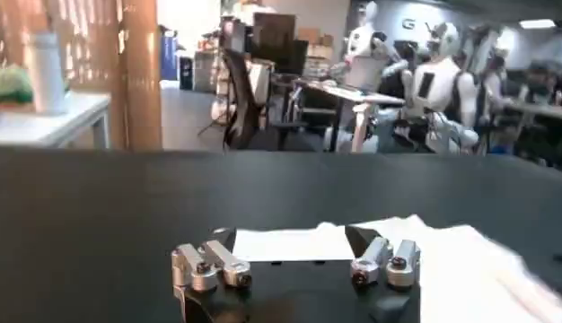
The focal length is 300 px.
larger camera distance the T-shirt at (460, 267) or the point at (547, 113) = The point at (547, 113).
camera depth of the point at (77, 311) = 0.23 m.
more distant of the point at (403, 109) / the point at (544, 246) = The point at (403, 109).
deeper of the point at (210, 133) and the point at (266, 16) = The point at (210, 133).
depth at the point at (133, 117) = 2.22 m.
